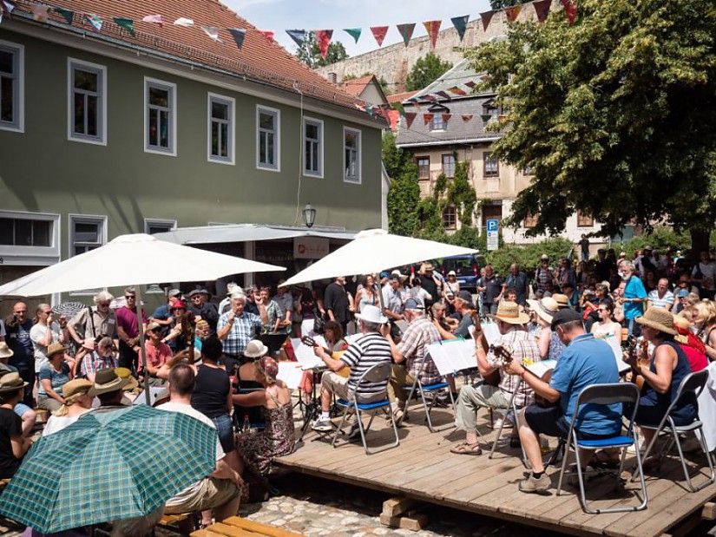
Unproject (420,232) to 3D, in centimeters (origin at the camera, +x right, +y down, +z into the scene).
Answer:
(388, -221, 4844)

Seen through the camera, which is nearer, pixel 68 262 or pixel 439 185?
pixel 68 262

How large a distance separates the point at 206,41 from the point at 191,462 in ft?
64.7

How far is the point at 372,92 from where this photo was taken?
115ft

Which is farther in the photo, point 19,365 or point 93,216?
point 93,216

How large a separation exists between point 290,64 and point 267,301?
13692mm

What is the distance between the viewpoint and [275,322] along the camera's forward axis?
535 inches

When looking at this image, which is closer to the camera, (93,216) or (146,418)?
(146,418)

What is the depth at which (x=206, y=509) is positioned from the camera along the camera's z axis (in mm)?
5984

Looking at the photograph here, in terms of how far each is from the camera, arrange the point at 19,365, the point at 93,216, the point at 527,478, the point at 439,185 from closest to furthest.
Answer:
the point at 527,478 → the point at 19,365 → the point at 93,216 → the point at 439,185

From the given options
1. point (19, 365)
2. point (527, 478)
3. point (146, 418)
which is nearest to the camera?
point (146, 418)

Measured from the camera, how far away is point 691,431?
713cm

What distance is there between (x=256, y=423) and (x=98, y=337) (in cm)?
451

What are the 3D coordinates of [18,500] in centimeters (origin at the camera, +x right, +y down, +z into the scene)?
(-160, 110, 369)

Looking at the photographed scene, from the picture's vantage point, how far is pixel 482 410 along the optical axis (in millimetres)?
9922

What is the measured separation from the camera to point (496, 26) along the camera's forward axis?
2721 inches

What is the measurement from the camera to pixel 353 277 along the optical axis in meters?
19.9

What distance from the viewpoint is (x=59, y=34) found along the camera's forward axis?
16344 millimetres

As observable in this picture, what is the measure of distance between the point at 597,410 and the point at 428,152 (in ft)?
147

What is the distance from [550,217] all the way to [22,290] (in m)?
18.0

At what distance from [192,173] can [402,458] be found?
13691mm

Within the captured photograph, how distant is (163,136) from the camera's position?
63.1 ft

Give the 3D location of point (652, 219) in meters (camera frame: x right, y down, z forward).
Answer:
(8.62, -1.45, 22.88)
